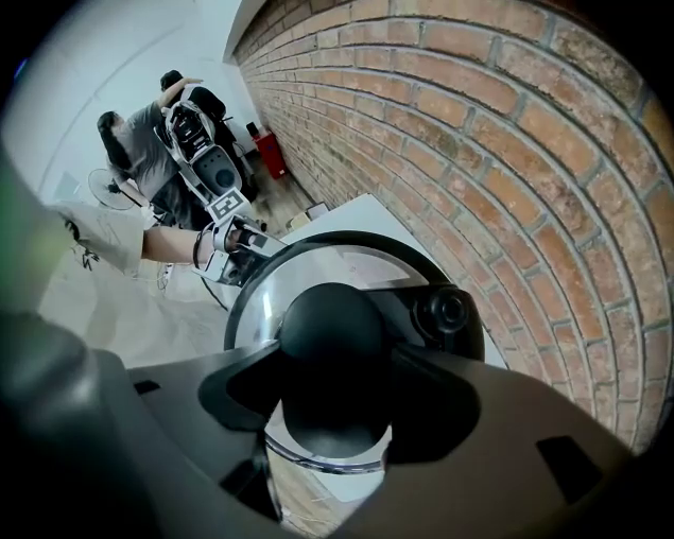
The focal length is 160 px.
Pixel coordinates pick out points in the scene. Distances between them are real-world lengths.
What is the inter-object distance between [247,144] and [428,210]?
2.79 metres

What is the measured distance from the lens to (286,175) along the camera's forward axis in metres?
1.77

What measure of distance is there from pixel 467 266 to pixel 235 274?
0.48 meters

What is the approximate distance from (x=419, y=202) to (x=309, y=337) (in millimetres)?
403

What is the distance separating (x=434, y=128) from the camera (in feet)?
0.68

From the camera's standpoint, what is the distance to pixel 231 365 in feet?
0.21

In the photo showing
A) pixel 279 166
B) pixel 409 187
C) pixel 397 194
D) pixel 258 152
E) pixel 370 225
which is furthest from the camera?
pixel 258 152

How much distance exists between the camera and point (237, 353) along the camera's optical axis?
7.5 cm

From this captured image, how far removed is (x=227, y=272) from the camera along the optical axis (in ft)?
0.74

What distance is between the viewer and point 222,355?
0.07 metres

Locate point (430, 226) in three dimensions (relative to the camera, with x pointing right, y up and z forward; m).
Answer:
(0.237, 0.108, 0.369)

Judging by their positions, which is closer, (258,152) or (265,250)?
(265,250)

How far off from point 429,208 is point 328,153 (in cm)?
53.5

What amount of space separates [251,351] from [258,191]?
84.75 inches

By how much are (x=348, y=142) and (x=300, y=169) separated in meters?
0.89

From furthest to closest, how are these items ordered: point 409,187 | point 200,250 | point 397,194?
point 397,194, point 409,187, point 200,250

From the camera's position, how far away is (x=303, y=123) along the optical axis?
64.4cm

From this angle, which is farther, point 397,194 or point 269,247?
point 397,194

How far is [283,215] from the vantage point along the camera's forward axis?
5.065 feet

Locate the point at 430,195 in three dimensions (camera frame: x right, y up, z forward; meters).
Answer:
(0.212, 0.166, 0.316)

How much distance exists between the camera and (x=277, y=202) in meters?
1.63

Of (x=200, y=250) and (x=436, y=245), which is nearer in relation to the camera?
(x=200, y=250)

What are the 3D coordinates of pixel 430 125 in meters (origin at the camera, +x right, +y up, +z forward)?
(0.172, 0.262, 0.209)
